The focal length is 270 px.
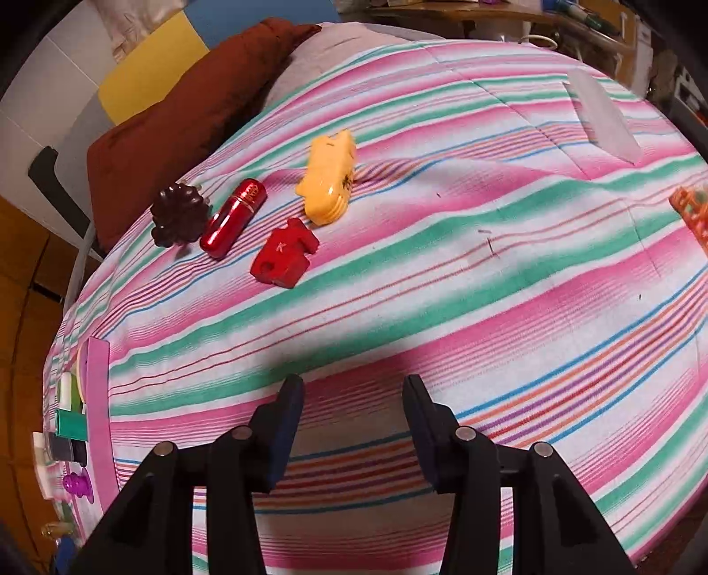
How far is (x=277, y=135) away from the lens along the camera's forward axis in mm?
250

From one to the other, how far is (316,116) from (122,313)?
0.308 meters

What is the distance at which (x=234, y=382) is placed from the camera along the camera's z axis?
15.7cm

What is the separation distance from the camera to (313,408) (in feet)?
0.446

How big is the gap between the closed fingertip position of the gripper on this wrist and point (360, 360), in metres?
0.014

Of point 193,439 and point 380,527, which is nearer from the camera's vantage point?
point 380,527

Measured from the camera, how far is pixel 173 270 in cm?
22.2

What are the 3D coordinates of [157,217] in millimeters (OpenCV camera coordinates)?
(-183, -86, 197)

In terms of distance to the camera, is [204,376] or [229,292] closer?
[204,376]

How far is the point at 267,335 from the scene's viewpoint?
0.163 metres

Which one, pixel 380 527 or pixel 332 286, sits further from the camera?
pixel 332 286

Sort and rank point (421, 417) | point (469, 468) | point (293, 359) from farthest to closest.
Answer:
point (293, 359)
point (421, 417)
point (469, 468)

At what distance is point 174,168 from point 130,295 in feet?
0.816

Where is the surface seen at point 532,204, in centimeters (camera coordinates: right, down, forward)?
(11.2, -6.6, 13.3)

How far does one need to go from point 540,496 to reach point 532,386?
0.066 meters

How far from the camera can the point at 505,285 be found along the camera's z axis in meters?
0.125

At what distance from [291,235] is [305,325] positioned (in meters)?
0.059

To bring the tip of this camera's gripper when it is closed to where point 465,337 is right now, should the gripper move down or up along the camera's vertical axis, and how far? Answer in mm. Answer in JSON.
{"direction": "up", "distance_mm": 23}

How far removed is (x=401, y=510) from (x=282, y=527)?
0.228 ft

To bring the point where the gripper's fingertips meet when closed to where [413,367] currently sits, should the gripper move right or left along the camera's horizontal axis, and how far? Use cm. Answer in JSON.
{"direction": "right", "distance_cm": 2.8}

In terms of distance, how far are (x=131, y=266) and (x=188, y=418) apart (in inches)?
9.38

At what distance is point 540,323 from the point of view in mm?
112

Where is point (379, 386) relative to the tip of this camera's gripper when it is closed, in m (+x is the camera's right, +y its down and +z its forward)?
(0.012, 0.002, 0.001)

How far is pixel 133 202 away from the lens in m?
0.349

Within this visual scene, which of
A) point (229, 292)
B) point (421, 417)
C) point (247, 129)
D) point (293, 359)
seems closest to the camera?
point (421, 417)

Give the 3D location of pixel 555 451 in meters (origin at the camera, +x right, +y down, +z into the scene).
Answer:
(0.068, 0.048, 0.063)

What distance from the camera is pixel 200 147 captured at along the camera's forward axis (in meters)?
0.337
